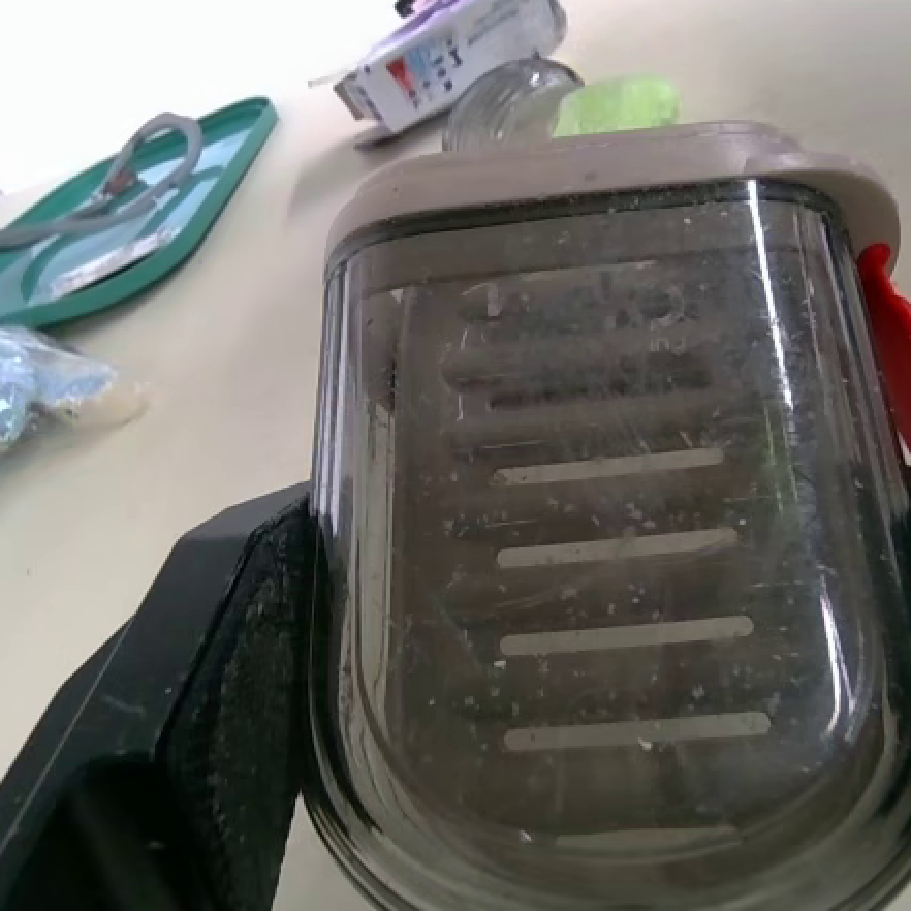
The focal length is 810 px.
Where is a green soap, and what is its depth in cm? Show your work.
Location: (622, 104)
Endpoints: (558, 112), (678, 97)
Apparent size = √((678 − 558)² + (112 − 97)²) = 121 px
True size ≈ 4.3 cm
Depth = focal length × true size ÷ apparent size = 810 × 4.3 ÷ 121 = 28.8 cm
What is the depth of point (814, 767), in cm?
6.8
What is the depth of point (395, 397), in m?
0.088
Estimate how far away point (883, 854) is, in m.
0.068
